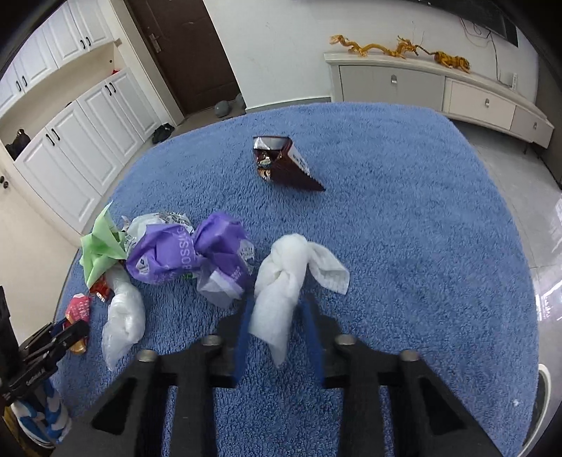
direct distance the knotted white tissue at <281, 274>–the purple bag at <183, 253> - 56 mm
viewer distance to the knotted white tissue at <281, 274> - 116 mm
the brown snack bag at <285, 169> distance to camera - 158 mm
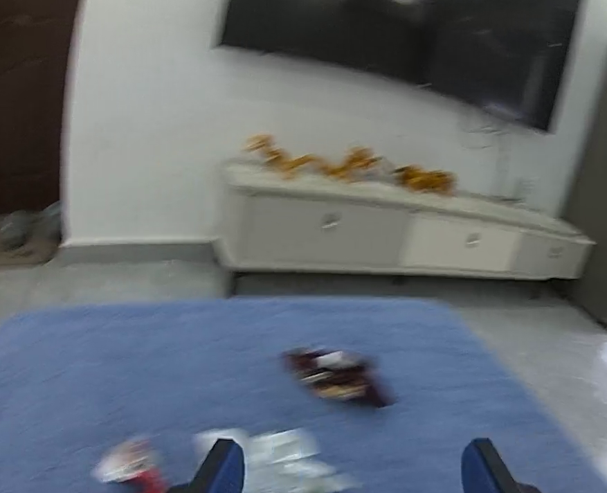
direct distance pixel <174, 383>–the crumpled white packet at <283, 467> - 148 mm
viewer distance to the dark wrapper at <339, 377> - 366 mm
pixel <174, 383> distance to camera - 358 mm
